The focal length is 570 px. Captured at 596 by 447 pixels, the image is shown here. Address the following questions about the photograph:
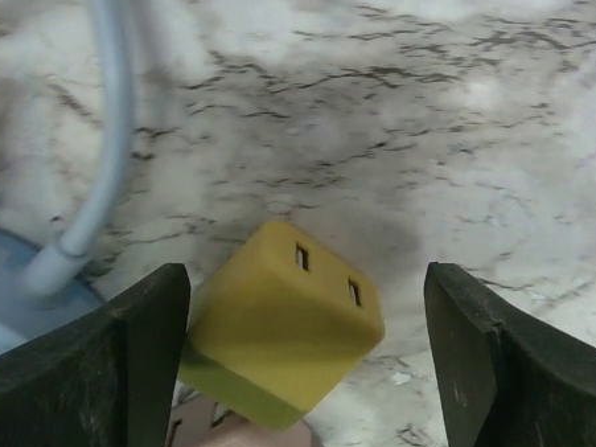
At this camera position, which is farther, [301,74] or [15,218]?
[15,218]

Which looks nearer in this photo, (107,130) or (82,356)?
(82,356)

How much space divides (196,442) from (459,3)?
0.138 meters

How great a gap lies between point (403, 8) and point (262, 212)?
0.063 meters

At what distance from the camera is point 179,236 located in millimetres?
160

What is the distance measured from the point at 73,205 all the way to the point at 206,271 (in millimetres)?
40

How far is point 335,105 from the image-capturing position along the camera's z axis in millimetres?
140

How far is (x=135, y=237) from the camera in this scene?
161 millimetres

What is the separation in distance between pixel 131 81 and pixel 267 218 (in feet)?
0.167

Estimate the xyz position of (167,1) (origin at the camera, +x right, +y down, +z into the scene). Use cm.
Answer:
(-2.9, -5.0, 12.9)

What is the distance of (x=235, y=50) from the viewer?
0.134 m

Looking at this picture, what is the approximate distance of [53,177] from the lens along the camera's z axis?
152 mm

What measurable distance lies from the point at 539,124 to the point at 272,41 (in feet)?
0.229

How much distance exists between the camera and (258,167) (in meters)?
0.149

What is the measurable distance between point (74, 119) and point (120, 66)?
0.092 ft

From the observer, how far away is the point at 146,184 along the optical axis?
0.152 metres

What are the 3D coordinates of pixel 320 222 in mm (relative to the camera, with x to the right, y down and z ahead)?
(6, 0, 157)

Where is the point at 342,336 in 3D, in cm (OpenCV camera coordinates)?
(1.1, 2.8, 14.2)

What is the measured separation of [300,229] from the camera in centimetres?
15.8

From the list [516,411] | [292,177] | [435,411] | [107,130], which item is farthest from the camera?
[435,411]

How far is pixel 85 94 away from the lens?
0.140 m

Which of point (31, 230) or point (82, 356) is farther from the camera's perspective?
point (31, 230)

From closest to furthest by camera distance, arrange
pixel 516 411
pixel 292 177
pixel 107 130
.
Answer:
pixel 516 411
pixel 107 130
pixel 292 177
